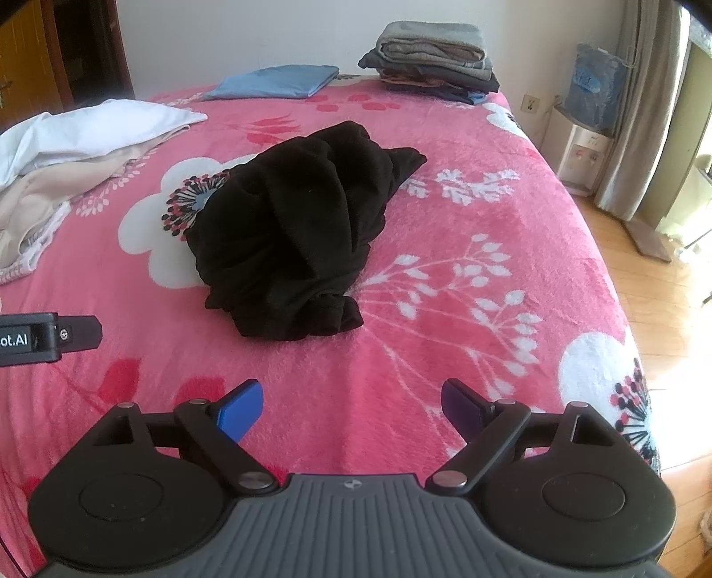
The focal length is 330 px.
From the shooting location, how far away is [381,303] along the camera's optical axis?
272 mm

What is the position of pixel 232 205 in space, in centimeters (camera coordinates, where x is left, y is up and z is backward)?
(10.8, 8.6, -26.1)

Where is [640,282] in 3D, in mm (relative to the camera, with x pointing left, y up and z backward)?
(-1139, 94, -994)

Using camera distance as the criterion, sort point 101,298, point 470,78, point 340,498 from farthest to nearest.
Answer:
point 470,78 → point 101,298 → point 340,498

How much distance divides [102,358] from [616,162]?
1719 mm

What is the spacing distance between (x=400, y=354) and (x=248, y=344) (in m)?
0.118

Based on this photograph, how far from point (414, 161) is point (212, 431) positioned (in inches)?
14.57

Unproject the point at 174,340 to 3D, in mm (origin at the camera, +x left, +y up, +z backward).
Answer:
(157, -29, -253)

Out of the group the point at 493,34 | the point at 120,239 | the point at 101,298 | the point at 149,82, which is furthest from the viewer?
the point at 149,82

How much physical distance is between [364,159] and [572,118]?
4.690 feet

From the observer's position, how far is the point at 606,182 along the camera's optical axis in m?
1.137

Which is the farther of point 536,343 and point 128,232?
point 128,232

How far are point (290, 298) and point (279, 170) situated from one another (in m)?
0.110

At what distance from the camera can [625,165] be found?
3.358 feet

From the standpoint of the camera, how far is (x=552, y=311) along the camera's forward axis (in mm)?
259

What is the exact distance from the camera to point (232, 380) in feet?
0.762

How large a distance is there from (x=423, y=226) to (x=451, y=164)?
145mm

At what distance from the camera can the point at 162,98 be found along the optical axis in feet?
2.355

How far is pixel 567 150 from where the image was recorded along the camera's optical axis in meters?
1.165

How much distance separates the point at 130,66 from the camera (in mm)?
1200

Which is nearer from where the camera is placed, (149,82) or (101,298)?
(101,298)

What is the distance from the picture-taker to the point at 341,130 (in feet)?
0.892

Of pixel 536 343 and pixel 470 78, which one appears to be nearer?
pixel 536 343
